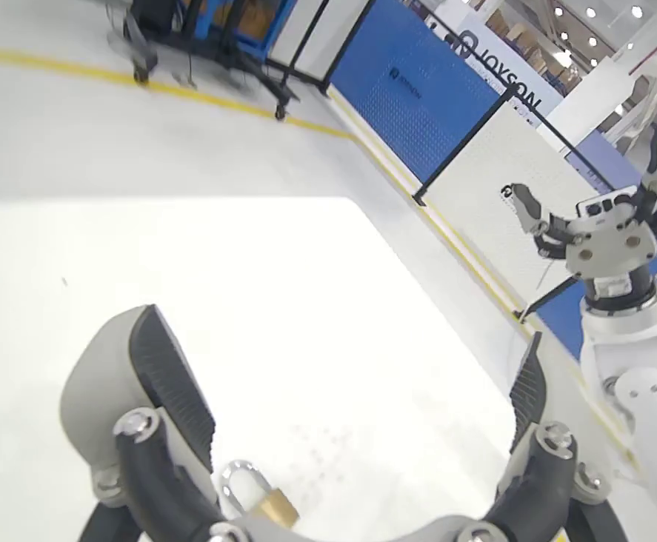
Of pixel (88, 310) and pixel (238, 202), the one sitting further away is pixel (238, 202).
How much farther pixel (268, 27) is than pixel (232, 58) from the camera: 0.4 meters.
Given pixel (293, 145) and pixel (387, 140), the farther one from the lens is pixel (387, 140).
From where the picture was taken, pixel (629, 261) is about 0.3 meters away.
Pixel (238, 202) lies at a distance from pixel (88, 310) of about 0.3 meters.
